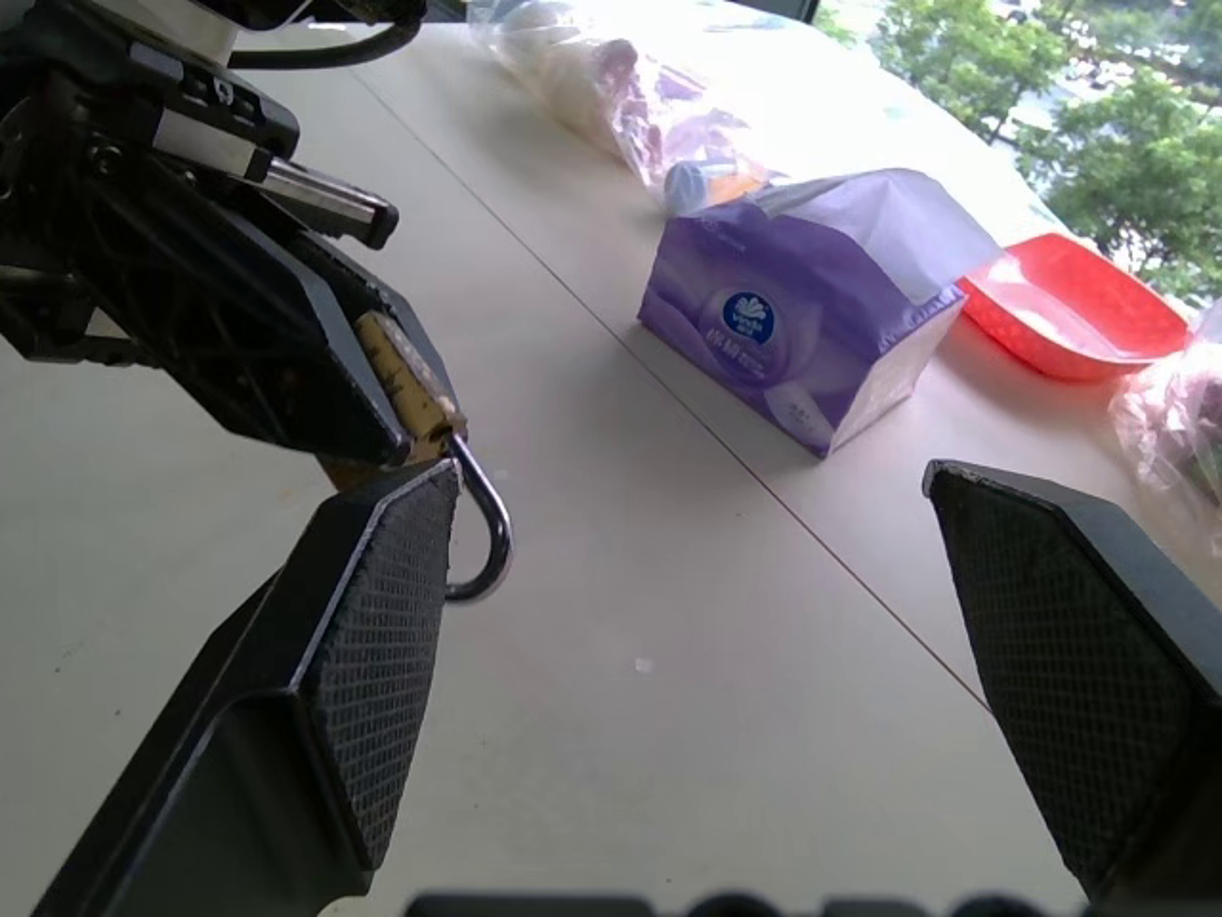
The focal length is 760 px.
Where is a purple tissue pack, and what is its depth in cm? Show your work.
Location: (808, 295)
Opposite edges: (729, 388), (892, 171)
Span in pixels = √((892 - 729)² + (388 - 171)²) = 271 px
Real span ≈ 11.3 cm
Distance from the camera = focal length · real span / span in pixels = 760 · 11.3 / 271 = 31.7 cm
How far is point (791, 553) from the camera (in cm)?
29.6
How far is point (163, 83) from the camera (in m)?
0.128
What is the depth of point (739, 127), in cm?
46.9
